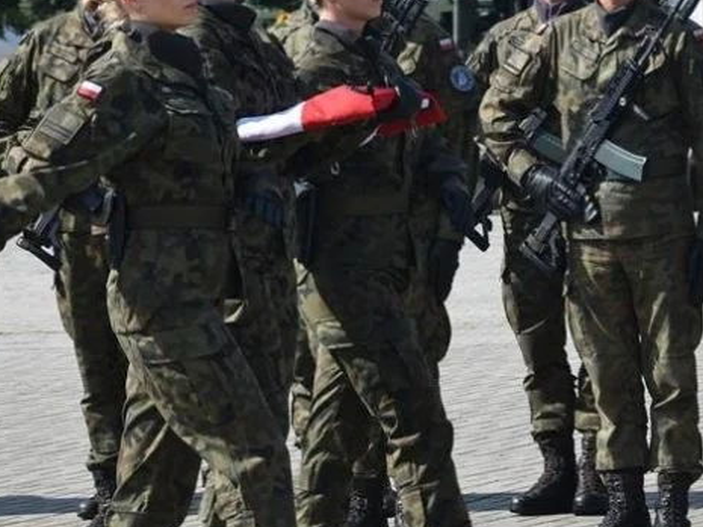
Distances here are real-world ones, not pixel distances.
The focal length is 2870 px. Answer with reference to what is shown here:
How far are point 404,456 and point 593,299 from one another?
1.49m

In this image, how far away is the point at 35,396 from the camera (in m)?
14.6

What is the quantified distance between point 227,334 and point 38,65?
2507mm

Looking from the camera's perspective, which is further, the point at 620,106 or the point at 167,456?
the point at 620,106

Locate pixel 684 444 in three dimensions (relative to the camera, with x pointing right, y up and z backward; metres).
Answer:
(1.08, -0.59, -9.33)

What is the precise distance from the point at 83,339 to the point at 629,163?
2.06 m

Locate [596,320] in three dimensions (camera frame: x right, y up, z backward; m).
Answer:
(0.81, -0.19, -9.42)

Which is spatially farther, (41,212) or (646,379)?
(646,379)

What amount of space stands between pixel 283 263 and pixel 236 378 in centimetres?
50

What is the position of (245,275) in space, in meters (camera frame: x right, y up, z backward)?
(-0.28, -0.03, -7.61)

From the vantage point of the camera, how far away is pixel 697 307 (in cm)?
940

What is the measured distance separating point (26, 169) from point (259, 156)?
0.85 metres

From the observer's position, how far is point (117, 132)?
7.18m

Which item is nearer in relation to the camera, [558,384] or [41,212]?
[41,212]

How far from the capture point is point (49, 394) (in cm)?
1460

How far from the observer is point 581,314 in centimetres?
949

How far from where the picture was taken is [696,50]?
9.31m

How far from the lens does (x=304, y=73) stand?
8210mm

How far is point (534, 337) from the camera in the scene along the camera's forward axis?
421 inches

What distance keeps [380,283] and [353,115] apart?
81cm

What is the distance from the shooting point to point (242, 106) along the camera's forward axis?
792cm
